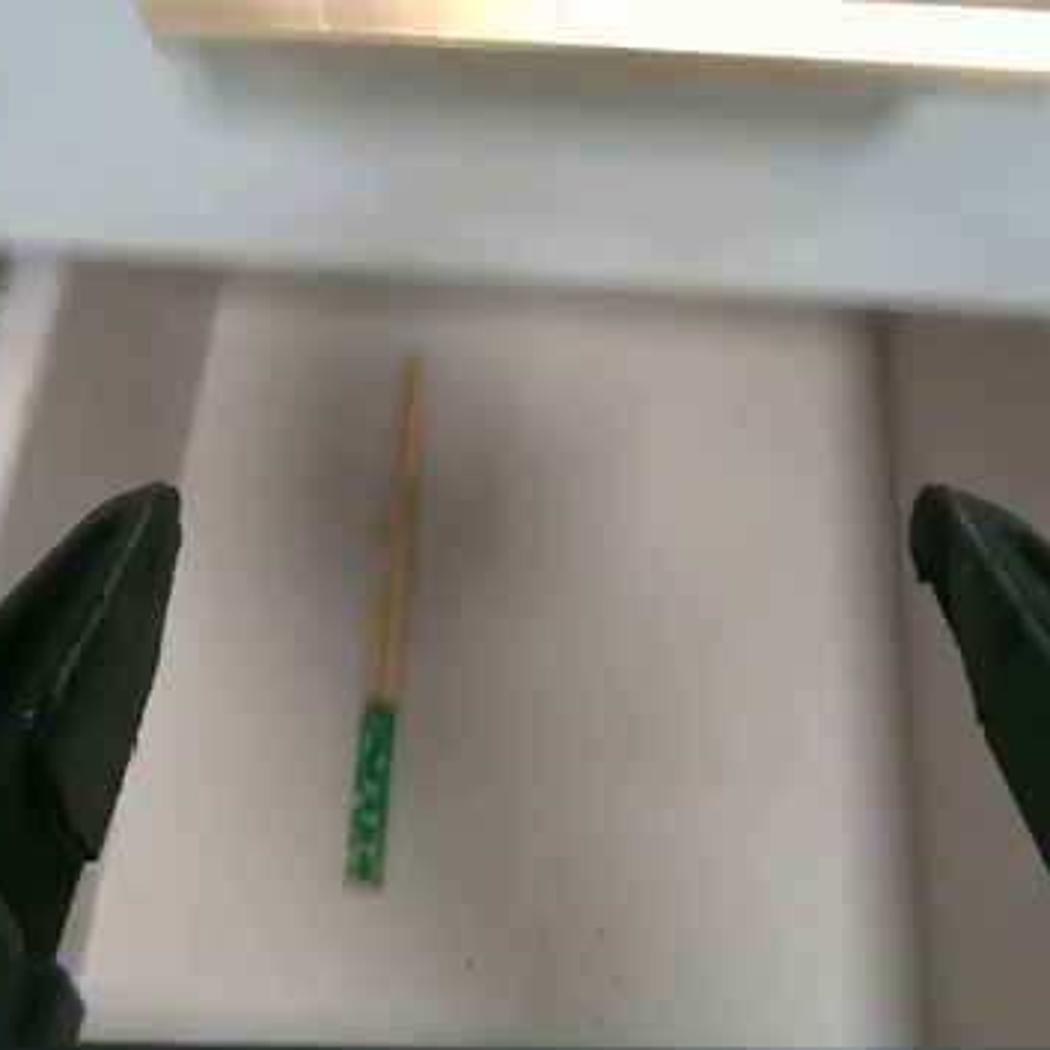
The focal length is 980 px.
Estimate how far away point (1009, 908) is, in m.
0.306
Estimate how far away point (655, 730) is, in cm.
38.2
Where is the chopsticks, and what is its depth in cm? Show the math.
Position in the image: (388, 646)
Endpoints: (362, 884), (417, 357)
Size in pixels = √((417 − 362)² + (884 − 357)²) = 530 px
True size ≈ 21.3 cm
Distance = focal length × true size ÷ size in pixels = 980 × 21.3 ÷ 530 = 39.4 cm
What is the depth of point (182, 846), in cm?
37.6
